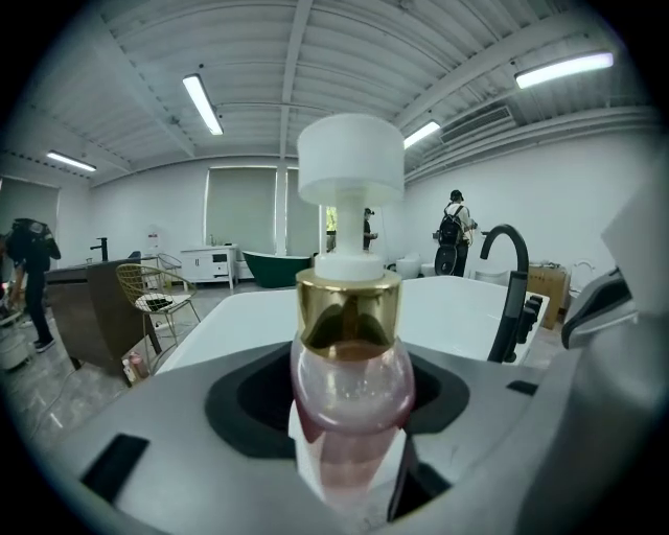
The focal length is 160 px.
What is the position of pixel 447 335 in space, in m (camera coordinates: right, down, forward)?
(0.772, 0.488, 0.917)

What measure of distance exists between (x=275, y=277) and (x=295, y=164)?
248.3 centimetres

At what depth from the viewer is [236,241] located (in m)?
2.932

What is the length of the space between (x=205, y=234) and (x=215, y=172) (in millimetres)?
1342

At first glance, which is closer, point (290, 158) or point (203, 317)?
point (203, 317)

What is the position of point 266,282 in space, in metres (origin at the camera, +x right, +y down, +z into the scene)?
(-1.259, 0.290, 2.644)

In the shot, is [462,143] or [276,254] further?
[276,254]

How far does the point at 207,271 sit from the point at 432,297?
3.235m

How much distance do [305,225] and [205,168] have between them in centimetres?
257.8

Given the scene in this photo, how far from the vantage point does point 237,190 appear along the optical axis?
2.793 meters

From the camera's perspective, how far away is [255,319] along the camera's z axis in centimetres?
63.2

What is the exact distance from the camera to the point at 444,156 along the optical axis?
224.5 cm

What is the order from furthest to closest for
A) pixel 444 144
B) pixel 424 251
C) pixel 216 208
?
pixel 424 251 → pixel 216 208 → pixel 444 144

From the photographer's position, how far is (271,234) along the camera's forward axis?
3.161m

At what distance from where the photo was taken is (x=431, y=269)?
2.717 m

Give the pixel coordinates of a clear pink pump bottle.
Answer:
(352, 392)

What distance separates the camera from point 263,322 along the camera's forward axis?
644mm

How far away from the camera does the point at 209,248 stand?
2312 millimetres
